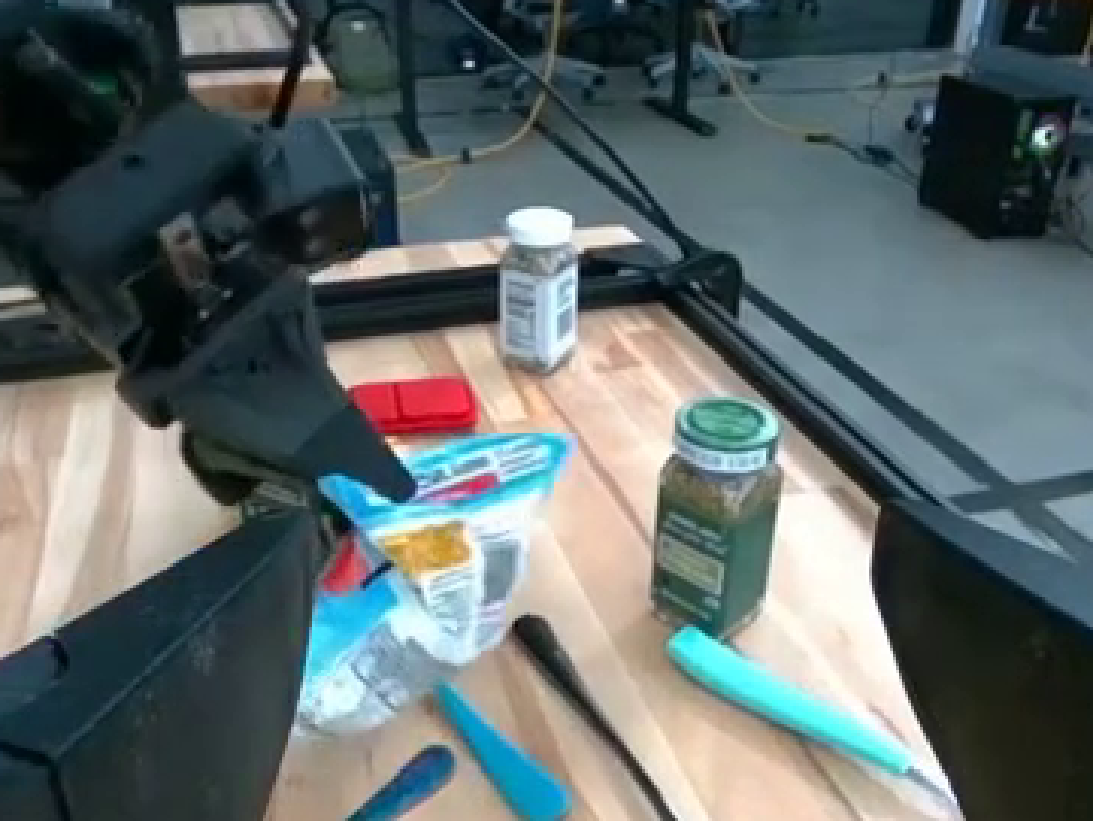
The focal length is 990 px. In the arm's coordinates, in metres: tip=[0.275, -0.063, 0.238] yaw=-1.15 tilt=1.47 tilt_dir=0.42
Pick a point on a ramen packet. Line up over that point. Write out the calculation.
Ramen packet: at (398, 634)
Where the gripper would land: below the picture
Gap right in the picture ≈ -0.056 m
Gap up in the picture ≈ 0.156 m
Picture right, in the arm's axes = (cos(yaw), sin(yaw)) = (cos(-1.15), sin(-1.15)) = (0.408, -0.913)
Picture up, in the arm's axes = (-sin(yaw), cos(yaw)) = (0.913, 0.408)
Move = gap right × picture right + gap up × picture up = -0.056 × (0.408, -0.913) + 0.156 × (0.913, 0.408) = (0.120, 0.115) m
New position = tip + move = (0.275, -0.063) + (0.120, 0.115) = (0.395, 0.052) m
Distance to move = √(0.120² + 0.115²) = 0.166 m
Lined up already (within 0.02 m)? 0.166 ≥ 0.02, so no
